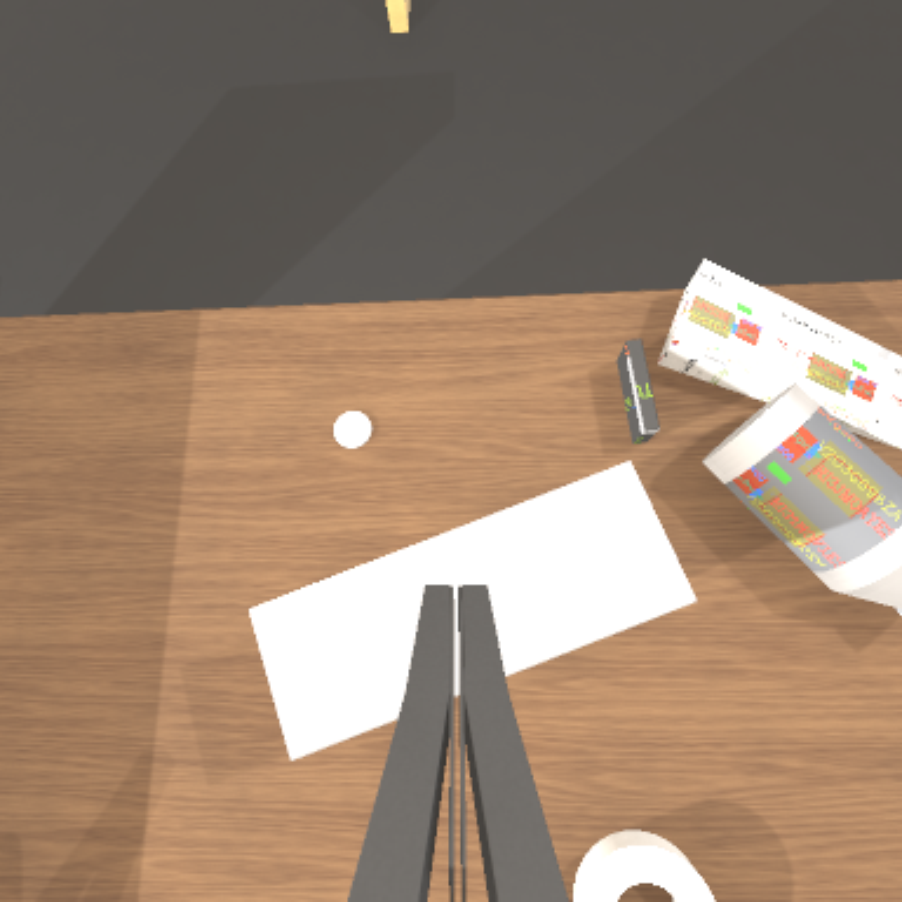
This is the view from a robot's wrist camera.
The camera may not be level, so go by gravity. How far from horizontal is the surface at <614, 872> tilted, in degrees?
1 deg
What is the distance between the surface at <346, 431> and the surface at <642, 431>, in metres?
0.166 metres
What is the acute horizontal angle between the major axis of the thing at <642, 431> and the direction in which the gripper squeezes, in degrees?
84 deg
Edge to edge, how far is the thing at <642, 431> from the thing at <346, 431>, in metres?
0.148 metres
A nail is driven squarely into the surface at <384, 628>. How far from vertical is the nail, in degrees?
0 deg
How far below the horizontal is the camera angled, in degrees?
75 deg
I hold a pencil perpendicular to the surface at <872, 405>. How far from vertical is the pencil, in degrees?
14 deg
